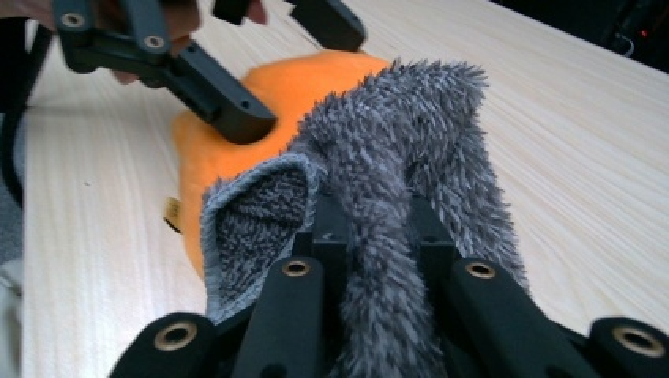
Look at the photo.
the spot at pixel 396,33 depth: 42 centimeters
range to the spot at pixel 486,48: 41 centimeters
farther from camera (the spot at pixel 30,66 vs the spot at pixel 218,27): The spot at pixel 218,27
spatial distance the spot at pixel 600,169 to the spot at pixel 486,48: 22 centimeters
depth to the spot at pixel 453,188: 10 centimeters
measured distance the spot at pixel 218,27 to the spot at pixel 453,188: 39 centimeters
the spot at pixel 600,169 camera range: 26 centimeters
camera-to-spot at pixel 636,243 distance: 21 centimeters
